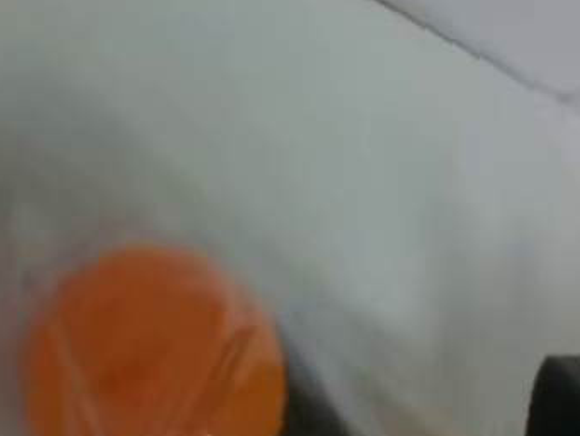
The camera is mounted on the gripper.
Q: I want to know how far the point at (155,373) is from the camera. (in centimetres) No need to be exact. Digits only.
A: 34
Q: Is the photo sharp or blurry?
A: blurry
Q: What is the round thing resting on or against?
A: a pale grey surface
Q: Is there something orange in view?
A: yes, at the lower left
